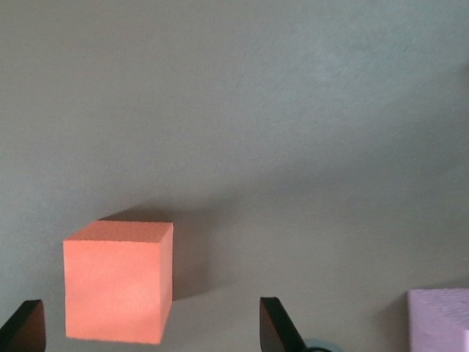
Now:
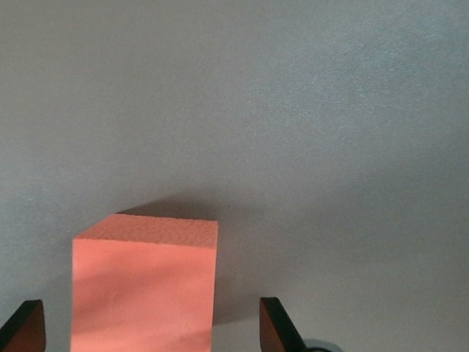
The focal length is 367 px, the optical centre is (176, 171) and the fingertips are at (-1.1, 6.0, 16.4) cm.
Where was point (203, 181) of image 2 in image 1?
[161, 192]
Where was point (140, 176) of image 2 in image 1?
[114, 191]
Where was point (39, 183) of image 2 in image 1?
[39, 200]
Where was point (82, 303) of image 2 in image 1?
[72, 288]
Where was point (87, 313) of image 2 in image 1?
[76, 295]
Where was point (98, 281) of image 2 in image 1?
[81, 269]
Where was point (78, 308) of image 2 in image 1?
[70, 291]
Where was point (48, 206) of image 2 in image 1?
[47, 217]
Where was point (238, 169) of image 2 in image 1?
[187, 182]
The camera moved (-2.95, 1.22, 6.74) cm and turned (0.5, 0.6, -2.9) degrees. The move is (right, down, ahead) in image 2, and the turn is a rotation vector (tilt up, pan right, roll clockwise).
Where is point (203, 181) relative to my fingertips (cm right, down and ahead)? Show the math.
Match in image 1: (161, 192)
Lens distortion: small
Corrected for the turn = (161, 192) rotated by (-0.5, -0.6, 2.9) degrees = (156, 194)
Shift in x = 156 - 203 = -47 px
Pixels from centre = 156 - 176 = -20 px
Depth = (focal length · move right - pixels from centre · move ahead) / shift = (367 · (-2.95) - (-20) · 6.74) / (-47) = (-1082.65 - (-134.8)) / (-47) = -947.85 / (-47) = 20.2 cm
Right of the camera = (x - centre x) · depth / focal length = (203 - 176) · 20.2 / 367 = 1.5 cm
Down from the camera = (y - centre y) · depth / focal length = (181 - 171) · 20.2 / 367 = 0.6 cm
From the fingertips = (right, down, depth) - fingertips = (1.5, 0.6, 20.2) - (-1.1, 6.0, 16.4) = (2.6, -5.4, 3.8) cm
Would the fingertips close on that exact spot? no
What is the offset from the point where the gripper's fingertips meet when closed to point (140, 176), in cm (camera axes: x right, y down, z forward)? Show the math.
Match in image 1: (114, 191)
Lens distortion: small
Corrected for the turn = (114, 191) rotated by (-0.5, -0.6, 2.9) degrees = (109, 191)
Shift in x = 109 - 140 = -31 px
Pixels from centre = 109 - 176 = -67 px
Depth = (focal length · move right - pixels from centre · move ahead) / shift = (367 · (-2.95) - (-67) · 6.74) / (-31) = (-1082.65 - (-451.58)) / (-31) = -631.07 / (-31) = 20.4 cm
Right of the camera = (x - centre x) · depth / focal length = (140 - 176) · 20.4 / 367 = -2.0 cm
Down from the camera = (y - centre y) · depth / focal length = (176 - 171) · 20.4 / 367 = 0.3 cm
From the fingertips = (right, down, depth) - fingertips = (-2.0, 0.3, 20.4) - (-1.1, 6.0, 16.4) = (-0.9, -5.7, 4.0) cm
Would the fingertips close on that exact spot? no
